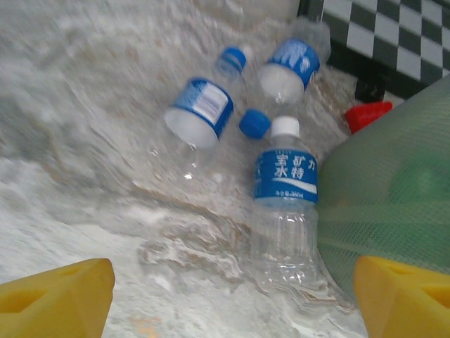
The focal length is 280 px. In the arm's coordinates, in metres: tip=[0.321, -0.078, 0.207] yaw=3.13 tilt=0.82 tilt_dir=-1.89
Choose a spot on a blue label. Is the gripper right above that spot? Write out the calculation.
Blue label: at (202, 98)
Spot straight below the gripper: (173, 266)
Offset right in the picture ~ 0.010 m
Offset up in the picture ~ 0.147 m
Picture right, in the arm's axes = (cos(yaw), sin(yaw)) = (cos(3.13), sin(3.13)) = (-1.000, 0.012)
Picture up, in the arm's axes = (-sin(yaw), cos(yaw)) = (-0.012, -1.000)
Move = offset right * picture right + offset up * picture up = 0.010 * (-1.000, 0.012) + 0.147 * (-0.012, -1.000) = (-0.012, -0.147) m
New position = tip + move = (0.321, -0.078) + (-0.012, -0.147) = (0.309, -0.225) m
Length of the move = sqrt((-0.012)**2 + (-0.147)**2) = 0.147 m
Lined up (within 0.02 m)? 0.147 >= 0.02, so no
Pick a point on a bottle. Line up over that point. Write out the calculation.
Bottle: at (283, 241)
Spot straight below the gripper: (173, 266)
Offset right in the picture ~ 0.088 m
Offset up in the picture ~ 0.021 m
Picture right, in the arm's axes = (cos(yaw), sin(yaw)) = (cos(3.13), sin(3.13)) = (-1.000, 0.012)
Picture up, in the arm's axes = (-sin(yaw), cos(yaw)) = (-0.012, -1.000)
Move = offset right * picture right + offset up * picture up = 0.088 * (-1.000, 0.012) + 0.021 * (-0.012, -1.000) = (-0.088, -0.020) m
New position = tip + move = (0.321, -0.078) + (-0.088, -0.020) = (0.233, -0.098) m
Length of the move = sqrt((-0.088)**2 + (-0.020)**2) = 0.090 m
Lined up to begin with (within 0.02 m)? 0.090 >= 0.02, so no
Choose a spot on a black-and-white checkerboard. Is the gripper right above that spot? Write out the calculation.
Black-and-white checkerboard: at (403, 34)
Spot straight below the gripper: (173, 266)
Offset right in the picture ~ 0.296 m
Offset up in the picture ~ 0.306 m
Picture right, in the arm's axes = (cos(yaw), sin(yaw)) = (cos(3.13), sin(3.13)) = (-1.000, 0.012)
Picture up, in the arm's axes = (-sin(yaw), cos(yaw)) = (-0.012, -1.000)
Move = offset right * picture right + offset up * picture up = 0.296 * (-1.000, 0.012) + 0.306 * (-0.012, -1.000) = (-0.300, -0.302) m
New position = tip + move = (0.321, -0.078) + (-0.300, -0.302) = (0.021, -0.380) m
Length of the move = sqrt((-0.300)**2 + (-0.302)**2) = 0.426 m
Lined up (within 0.02 m)? 0.426 >= 0.02, so no
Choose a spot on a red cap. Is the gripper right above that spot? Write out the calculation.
Red cap: at (360, 116)
Spot straight below the gripper: (173, 266)
Offset right in the picture ~ 0.222 m
Offset up in the picture ~ 0.180 m
Picture right, in the arm's axes = (cos(yaw), sin(yaw)) = (cos(3.13), sin(3.13)) = (-1.000, 0.012)
Picture up, in the arm's axes = (-sin(yaw), cos(yaw)) = (-0.012, -1.000)
Move = offset right * picture right + offset up * picture up = 0.222 * (-1.000, 0.012) + 0.180 * (-0.012, -1.000) = (-0.224, -0.177) m
New position = tip + move = (0.321, -0.078) + (-0.224, -0.177) = (0.097, -0.255) m
Length of the move = sqrt((-0.224)**2 + (-0.177)**2) = 0.285 m
Lined up (within 0.02 m)? 0.285 >= 0.02, so no
